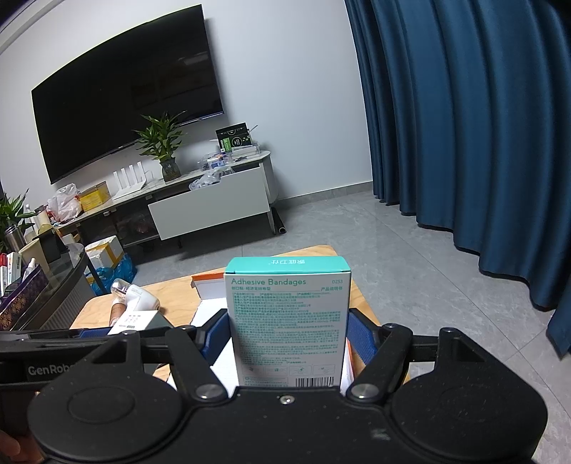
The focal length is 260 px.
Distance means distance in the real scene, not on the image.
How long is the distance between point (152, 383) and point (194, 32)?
72.08 inches

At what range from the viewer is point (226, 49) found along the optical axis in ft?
4.21

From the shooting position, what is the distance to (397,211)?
4.924ft

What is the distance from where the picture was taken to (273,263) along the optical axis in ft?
0.45

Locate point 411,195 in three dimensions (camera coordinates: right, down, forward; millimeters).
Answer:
(703, -308, 1364)

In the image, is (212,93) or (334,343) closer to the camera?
(334,343)

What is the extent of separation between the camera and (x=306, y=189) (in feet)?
5.99

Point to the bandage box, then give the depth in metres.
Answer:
(287,321), 0.132 metres

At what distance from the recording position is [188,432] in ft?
0.14

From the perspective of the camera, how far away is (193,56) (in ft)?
4.03

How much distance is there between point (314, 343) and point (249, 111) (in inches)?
66.17

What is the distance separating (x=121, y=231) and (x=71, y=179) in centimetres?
71.8

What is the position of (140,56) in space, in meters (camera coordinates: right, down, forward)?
(-0.919, -1.222, 1.149)

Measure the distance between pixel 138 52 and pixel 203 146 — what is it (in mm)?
831

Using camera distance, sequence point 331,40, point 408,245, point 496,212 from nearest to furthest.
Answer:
point 496,212, point 408,245, point 331,40

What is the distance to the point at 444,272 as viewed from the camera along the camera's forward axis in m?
0.94

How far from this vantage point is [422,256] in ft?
3.49

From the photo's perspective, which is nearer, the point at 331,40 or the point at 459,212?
the point at 459,212
